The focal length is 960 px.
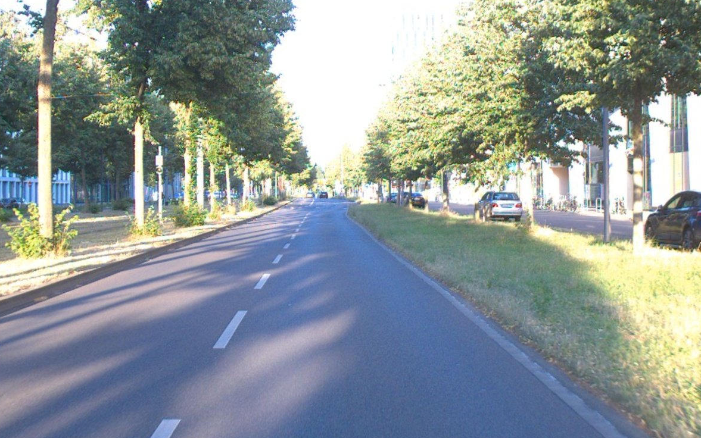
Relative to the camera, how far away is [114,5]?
91.2 ft

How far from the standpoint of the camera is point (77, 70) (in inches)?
2303

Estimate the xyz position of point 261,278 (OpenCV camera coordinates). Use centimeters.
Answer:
(-157, 100, 1693)

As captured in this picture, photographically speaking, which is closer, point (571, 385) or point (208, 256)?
point (571, 385)

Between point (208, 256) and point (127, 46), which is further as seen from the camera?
point (127, 46)

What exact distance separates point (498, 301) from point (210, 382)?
5.40 meters

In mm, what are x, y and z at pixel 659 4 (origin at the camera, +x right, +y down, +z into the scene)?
(6082, -4035, 18874)

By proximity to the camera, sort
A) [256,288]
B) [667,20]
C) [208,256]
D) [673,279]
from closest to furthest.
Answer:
1. [673,279]
2. [256,288]
3. [667,20]
4. [208,256]

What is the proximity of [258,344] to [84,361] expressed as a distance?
174 cm

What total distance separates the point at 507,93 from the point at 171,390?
2360 cm

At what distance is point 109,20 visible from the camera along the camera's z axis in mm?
28694

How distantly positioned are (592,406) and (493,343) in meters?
2.70

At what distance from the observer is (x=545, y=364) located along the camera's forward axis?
28.2 ft

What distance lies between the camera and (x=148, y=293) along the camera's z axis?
14.5 meters

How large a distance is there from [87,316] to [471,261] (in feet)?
28.9

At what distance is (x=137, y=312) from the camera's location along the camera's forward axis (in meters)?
12.3

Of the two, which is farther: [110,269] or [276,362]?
[110,269]

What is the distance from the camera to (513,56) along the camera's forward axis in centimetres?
2864

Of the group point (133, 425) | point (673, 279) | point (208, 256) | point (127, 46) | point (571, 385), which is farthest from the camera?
point (127, 46)

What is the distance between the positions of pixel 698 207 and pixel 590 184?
163 feet

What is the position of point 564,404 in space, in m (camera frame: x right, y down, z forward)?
(1.55, 1.29, 7.04)

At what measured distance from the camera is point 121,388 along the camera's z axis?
24.8 ft

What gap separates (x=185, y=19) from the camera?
26250 millimetres
